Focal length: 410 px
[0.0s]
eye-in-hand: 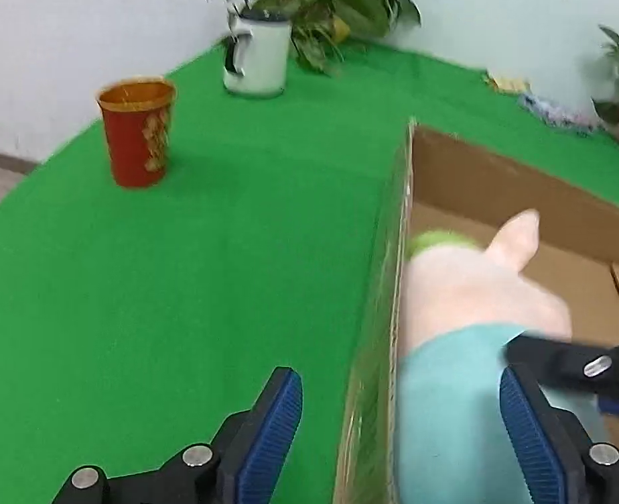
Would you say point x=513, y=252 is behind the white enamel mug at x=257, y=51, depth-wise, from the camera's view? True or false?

false

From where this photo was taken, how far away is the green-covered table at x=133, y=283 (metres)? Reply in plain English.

Seen from the camera, the green-covered table at x=133, y=283 lies at a depth of 0.280m.

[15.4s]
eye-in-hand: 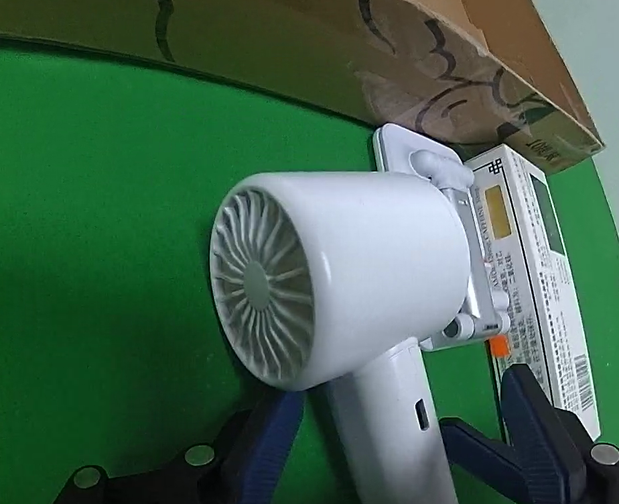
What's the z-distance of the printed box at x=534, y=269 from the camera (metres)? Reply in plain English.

The camera sees the printed box at x=534, y=269 at a depth of 0.194m.

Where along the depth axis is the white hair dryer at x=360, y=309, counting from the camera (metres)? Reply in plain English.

The camera is separated from the white hair dryer at x=360, y=309 by 0.097m.

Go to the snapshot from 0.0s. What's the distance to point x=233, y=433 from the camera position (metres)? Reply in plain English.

The z-distance from the camera to point x=233, y=433 is 0.090m.

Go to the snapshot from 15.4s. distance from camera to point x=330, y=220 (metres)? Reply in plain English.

Point x=330, y=220 has a depth from the camera of 0.096m.

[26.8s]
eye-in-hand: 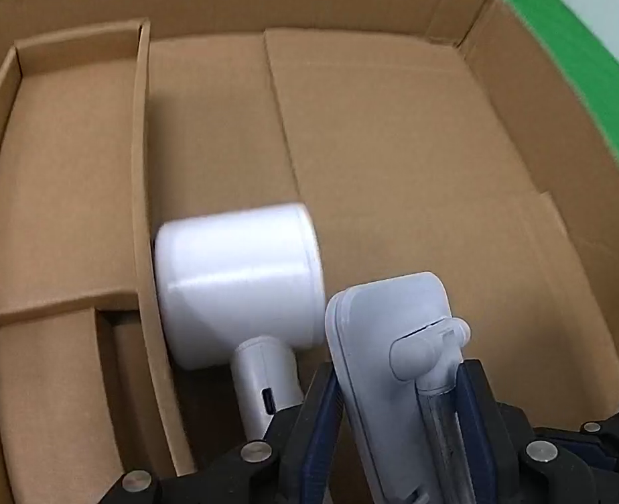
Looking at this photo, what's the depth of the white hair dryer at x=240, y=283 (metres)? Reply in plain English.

Looking through the camera, the white hair dryer at x=240, y=283 is about 0.134m away.

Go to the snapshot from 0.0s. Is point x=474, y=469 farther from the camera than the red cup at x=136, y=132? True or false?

false

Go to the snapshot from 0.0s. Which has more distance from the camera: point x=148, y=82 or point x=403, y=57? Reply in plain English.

Given point x=403, y=57 and point x=148, y=82, the farther one from the lens is point x=403, y=57.

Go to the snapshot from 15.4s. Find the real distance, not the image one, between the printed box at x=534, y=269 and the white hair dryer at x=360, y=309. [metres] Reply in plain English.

The segment joining the printed box at x=534, y=269 and the white hair dryer at x=360, y=309 has a length of 0.143m.

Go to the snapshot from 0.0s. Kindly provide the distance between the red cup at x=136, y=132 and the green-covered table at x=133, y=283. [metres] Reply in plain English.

A straight line from the red cup at x=136, y=132 to the green-covered table at x=133, y=283 would be 0.137m long.

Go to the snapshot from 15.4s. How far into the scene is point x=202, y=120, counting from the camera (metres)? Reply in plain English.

Relative to the camera, point x=202, y=120 sits at a depth of 0.143m.

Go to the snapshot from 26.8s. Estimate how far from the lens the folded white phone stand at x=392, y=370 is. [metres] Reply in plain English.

The folded white phone stand at x=392, y=370 is at a depth of 0.114m.

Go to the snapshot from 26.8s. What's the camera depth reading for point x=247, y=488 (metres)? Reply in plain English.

Looking through the camera, point x=247, y=488 is about 0.070m away.

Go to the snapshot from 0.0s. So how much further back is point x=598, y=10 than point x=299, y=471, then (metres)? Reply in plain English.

Point x=598, y=10 is more remote from the camera than point x=299, y=471 by 0.562m.

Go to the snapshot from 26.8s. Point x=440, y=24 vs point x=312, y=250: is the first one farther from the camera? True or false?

true

